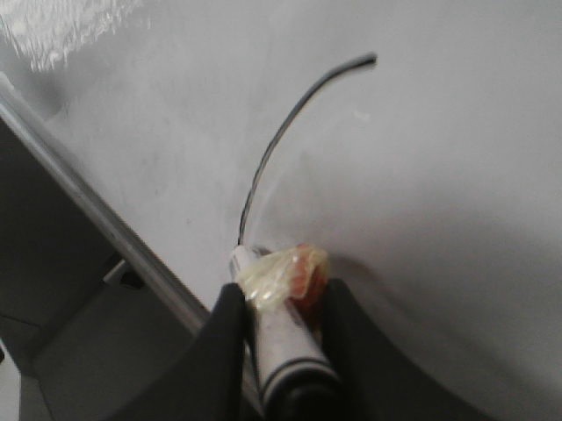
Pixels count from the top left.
Query: From the surface at 277,189, how far is the surface at 538,33? Report lengths in m. Answer in a sentence.
Result: It comes to 0.10 meters.
Query: is the camera less than 0.36 meters away from the surface at 145,198
Result: Yes
Query: Tell me how far into the scene the surface at 404,307 sits, measured from the camera. Report lengths in m. Tell me briefly.
Result: About 0.14 meters from the camera.
Query: distance camera the surface at 510,385
Report lengths in m. Tell me briefly.
Result: About 0.13 meters.
Query: Find the real distance, not the image one, between the surface at 404,307 and the surface at 316,225. Report lengths in m. Tell me briefly.
Result: Estimated: 0.04 meters.
Query: Find the distance between the surface at 224,265 and the camera. Report lengths in m. Tell me briefly.
Result: Depth: 0.19 meters.
Query: Where along the depth axis is the surface at 316,225, counting from the camera? Report lengths in m. Answer in a sentence.
Result: That's 0.16 meters.
Query: Which one is more distant from the lens: the surface at 538,33 or the surface at 277,189? Tell me briefly.
Result: The surface at 277,189, by depth.
